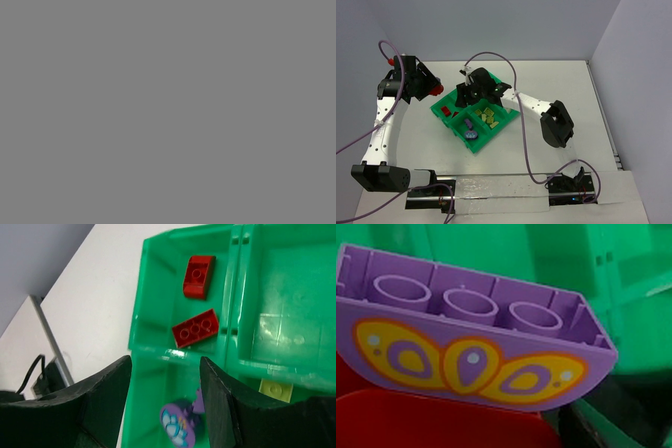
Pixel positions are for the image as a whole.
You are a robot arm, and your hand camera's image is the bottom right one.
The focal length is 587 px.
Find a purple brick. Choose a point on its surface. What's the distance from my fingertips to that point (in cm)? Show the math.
Where the fingertips would meet: at (437, 400), depth ≈ 14.9 cm
Purple brick: at (463, 327), depth ≈ 11.2 cm
Ahead = object depth − fingertip depth = 11.2 − 14.9 = -3.7 cm
Right of the fingertips ≈ 0.6 cm
Down from the fingertips ≈ -1.8 cm
Total distance = √(ahead² + right² + down²) = √((-3.7)² + 0.6² + (-1.8)²) = 4.2 cm
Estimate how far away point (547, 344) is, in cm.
11.7
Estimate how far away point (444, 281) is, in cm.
13.3
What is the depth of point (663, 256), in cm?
48.0
